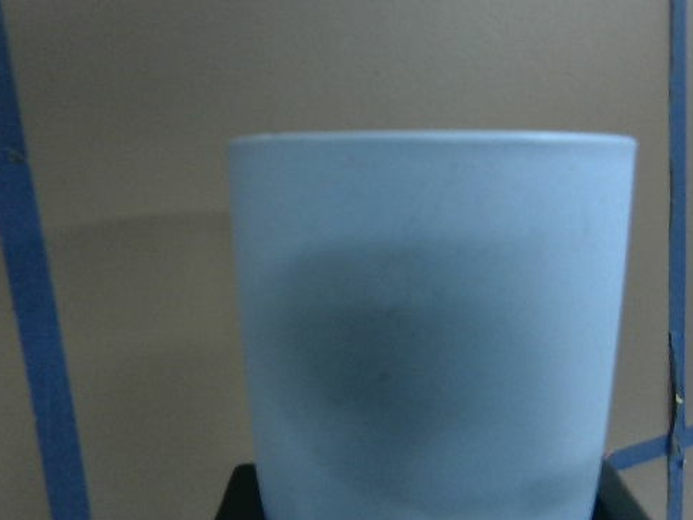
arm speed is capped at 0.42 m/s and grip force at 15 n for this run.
Input: Could you tell me how far apart the surface at x=663, y=214 and the surface at x=424, y=281 really are (m)? Leave out the unit.
Output: 0.216
Input: What's the z-distance of the surface at x=275, y=466 from the camera (m)? Leave out the unit.
Output: 0.117
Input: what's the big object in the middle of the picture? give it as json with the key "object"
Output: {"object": "light blue cup"}
Input: From this vantage point, how far off is the cup seen at x=431, y=338 (m)? Leave out the unit.
Output: 0.094
Input: The surface at x=417, y=314 is how far from the camera (m)? Leave out the unit.
Output: 0.092
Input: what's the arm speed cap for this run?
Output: 0.42 m/s
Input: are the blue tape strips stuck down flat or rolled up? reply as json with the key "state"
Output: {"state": "stuck down flat"}
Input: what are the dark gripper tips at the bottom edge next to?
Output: they're next to the light blue cup, one on each side.
